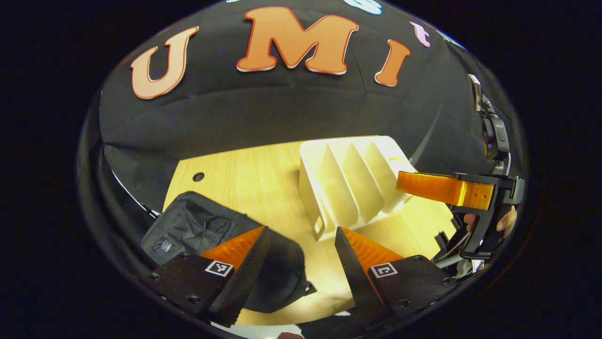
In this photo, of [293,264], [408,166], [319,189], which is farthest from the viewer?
[319,189]

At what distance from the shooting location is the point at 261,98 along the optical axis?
45.4cm

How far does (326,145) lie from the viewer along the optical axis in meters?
0.412

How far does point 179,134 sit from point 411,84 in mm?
1102

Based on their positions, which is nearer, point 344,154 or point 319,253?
point 319,253

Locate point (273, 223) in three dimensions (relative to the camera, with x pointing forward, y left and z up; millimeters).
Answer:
(408, 77, -167)

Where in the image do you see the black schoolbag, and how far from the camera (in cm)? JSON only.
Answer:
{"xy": [197, 230], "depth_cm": 30.4}

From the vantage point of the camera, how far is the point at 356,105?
0.578m

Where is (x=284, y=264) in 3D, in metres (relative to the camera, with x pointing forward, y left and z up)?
(0.287, 0.038, -0.242)

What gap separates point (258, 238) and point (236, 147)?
599 millimetres

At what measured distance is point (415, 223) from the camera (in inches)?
15.90

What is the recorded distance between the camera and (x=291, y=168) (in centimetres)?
57.1

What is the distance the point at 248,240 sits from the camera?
111 mm

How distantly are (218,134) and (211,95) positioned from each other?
19.5 centimetres

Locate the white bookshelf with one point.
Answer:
(348, 183)

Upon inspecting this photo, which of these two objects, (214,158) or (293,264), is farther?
(214,158)

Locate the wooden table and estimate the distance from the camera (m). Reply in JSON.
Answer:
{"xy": [254, 174], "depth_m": 0.540}

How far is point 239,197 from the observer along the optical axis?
46.3cm

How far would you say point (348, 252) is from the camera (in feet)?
0.308

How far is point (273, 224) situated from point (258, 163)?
29.2 centimetres
